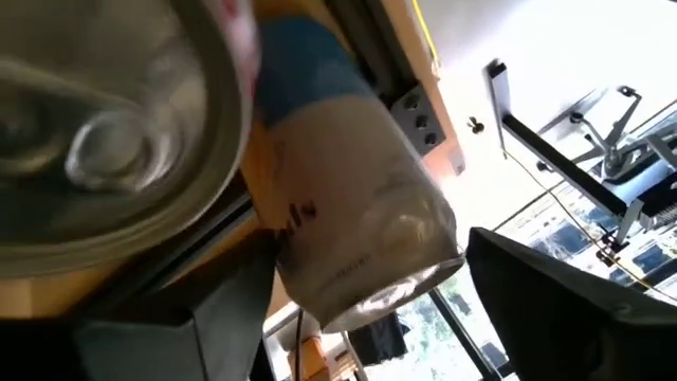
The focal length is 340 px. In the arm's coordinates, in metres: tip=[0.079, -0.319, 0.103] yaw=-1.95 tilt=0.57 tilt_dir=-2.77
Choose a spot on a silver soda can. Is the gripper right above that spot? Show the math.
Silver soda can: pixel (360, 221)
Going straight down, the gripper lands at: (370, 249)
Offset right in the image ≈ -0.005 m
Offset up in the image ≈ 0.014 m
Image right, in the arm's axes = (cos(yaw), sin(yaw)) = (cos(-1.95), sin(-1.95)) = (-0.370, -0.929)
Image up, in the arm's axes = (-sin(yaw), cos(yaw)) = (0.929, -0.370)
Move = offset right * image right + offset up * image up = -0.005 * (-0.370, -0.929) + 0.014 * (0.929, -0.370) = (0.015, -0.001) m
Goal = tip + move = (0.079, -0.319) + (0.015, -0.001) = (0.094, -0.320) m
Distance to move = sqrt(0.015^2 + (-0.001)^2) = 0.015 m
Lined up (within 0.02 m)? 0.015 < 0.02, so yes
